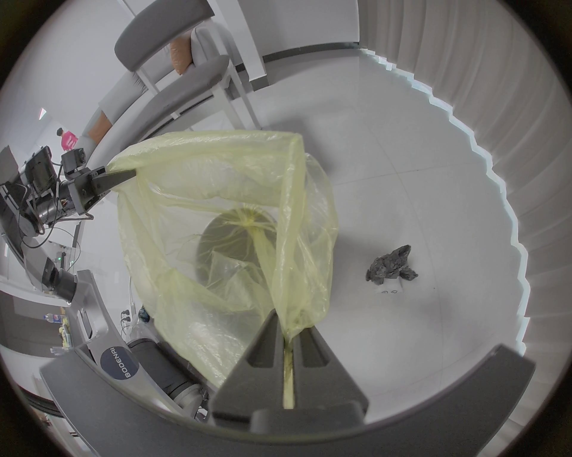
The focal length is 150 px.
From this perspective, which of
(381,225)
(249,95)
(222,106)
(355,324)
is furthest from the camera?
(249,95)

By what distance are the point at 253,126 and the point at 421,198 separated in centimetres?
90.6

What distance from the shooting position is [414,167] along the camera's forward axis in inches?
19.80

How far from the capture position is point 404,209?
47.1cm

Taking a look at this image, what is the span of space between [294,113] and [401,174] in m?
0.65

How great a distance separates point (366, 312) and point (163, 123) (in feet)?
2.59

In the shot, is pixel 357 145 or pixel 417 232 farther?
pixel 357 145

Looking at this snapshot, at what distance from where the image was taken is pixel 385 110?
628 millimetres

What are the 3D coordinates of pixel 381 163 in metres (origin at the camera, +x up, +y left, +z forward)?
(0.267, -0.391, 0.542)

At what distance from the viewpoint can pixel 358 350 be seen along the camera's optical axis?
1.260 ft

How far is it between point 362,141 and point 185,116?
67.6 centimetres

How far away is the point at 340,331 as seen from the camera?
416 millimetres

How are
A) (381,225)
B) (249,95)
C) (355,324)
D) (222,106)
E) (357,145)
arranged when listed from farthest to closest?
(249,95), (357,145), (381,225), (355,324), (222,106)

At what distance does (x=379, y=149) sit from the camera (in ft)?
1.85

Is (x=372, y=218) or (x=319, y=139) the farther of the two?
(x=319, y=139)

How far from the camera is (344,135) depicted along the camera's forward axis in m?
0.62

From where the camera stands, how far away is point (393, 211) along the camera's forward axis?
0.48 meters

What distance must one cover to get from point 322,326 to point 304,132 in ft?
2.69

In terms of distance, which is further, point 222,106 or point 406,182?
point 406,182

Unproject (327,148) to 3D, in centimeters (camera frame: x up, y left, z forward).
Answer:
(35.3, -18.3, 62.0)

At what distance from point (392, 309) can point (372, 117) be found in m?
0.88

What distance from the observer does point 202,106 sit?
0.957ft

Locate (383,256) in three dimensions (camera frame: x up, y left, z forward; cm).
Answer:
(-7.5, -26.5, 37.1)
